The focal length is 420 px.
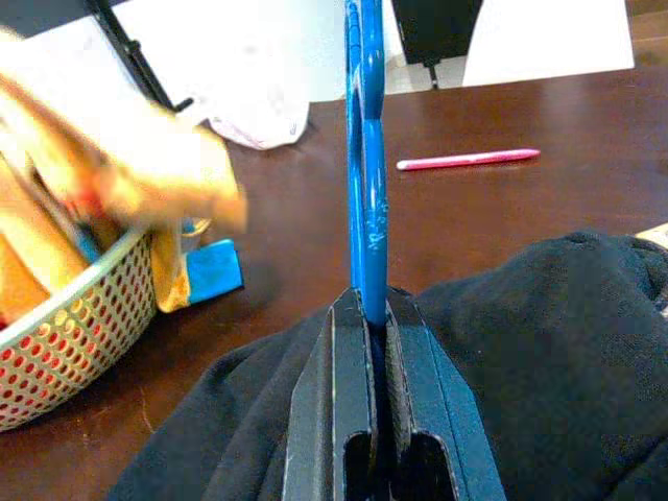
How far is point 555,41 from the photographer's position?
2.668 ft

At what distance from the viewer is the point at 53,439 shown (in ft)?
0.997

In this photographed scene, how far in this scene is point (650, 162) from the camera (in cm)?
34.1

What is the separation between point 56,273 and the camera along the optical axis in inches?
11.17

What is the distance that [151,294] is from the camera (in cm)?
35.5

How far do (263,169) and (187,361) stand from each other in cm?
32.3

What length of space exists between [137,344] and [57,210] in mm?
133

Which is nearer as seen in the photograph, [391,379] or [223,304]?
[391,379]

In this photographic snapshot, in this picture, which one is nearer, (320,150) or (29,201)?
(29,201)

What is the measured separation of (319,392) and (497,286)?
12.2 cm

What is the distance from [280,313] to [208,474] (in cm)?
15.1

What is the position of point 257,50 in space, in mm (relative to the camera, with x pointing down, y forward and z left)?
(-286, 632, 111)

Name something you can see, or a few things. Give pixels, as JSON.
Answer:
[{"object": "hanger", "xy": [365, 188]}]

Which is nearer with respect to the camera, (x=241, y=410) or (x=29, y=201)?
(x=241, y=410)

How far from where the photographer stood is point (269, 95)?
1.943ft

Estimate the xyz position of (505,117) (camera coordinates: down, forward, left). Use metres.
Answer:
(-0.141, 0.476, -0.197)

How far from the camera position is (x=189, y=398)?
0.226 meters

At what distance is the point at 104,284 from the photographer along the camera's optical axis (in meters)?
0.295
